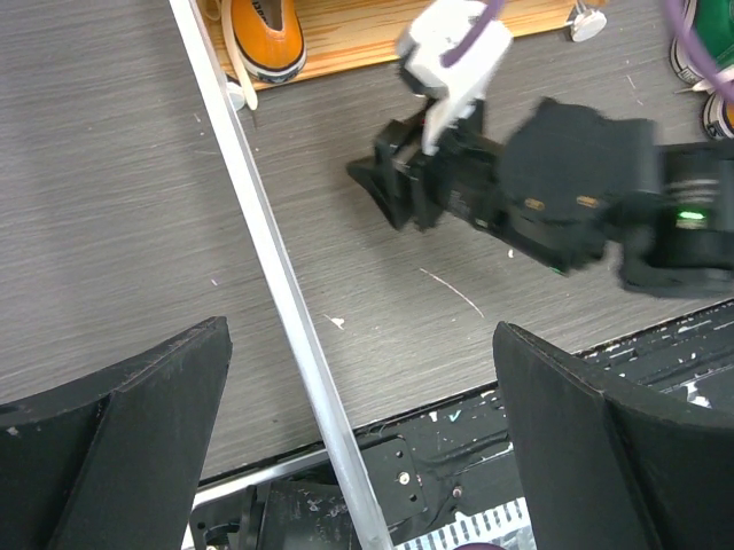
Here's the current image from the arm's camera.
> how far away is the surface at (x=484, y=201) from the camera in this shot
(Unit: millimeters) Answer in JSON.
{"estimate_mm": 287}
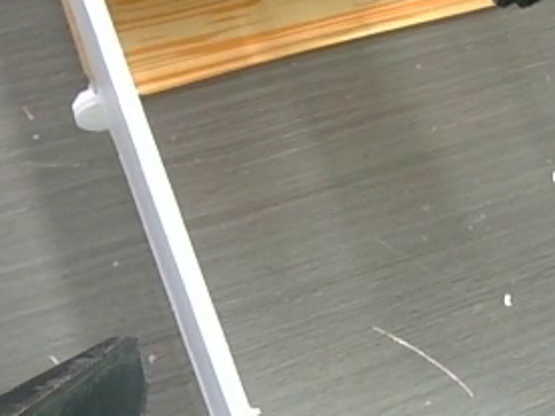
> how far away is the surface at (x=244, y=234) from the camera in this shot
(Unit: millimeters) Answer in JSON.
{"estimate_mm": 528}
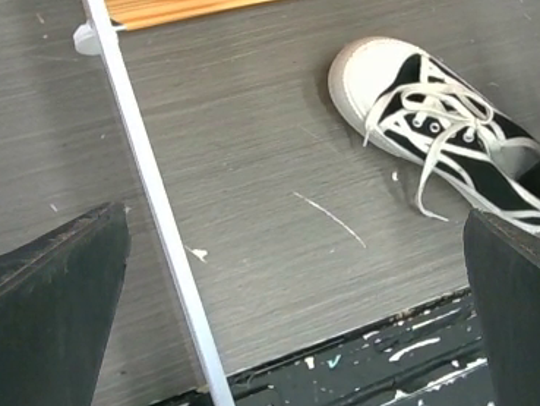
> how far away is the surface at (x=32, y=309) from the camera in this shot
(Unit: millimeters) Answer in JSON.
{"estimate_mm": 99}
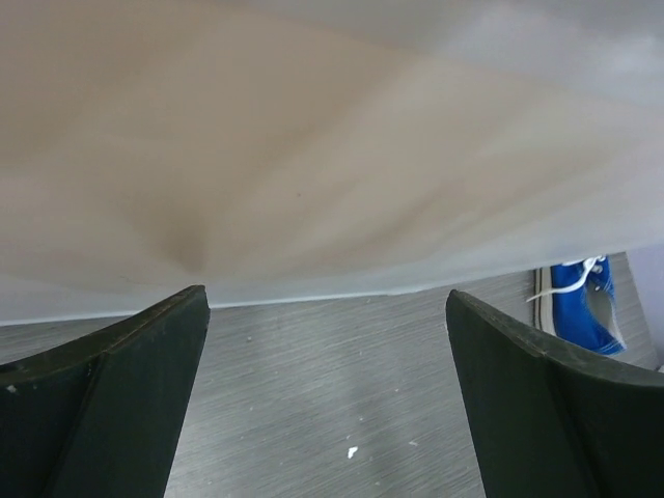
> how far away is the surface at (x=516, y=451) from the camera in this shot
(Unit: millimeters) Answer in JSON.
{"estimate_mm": 96}
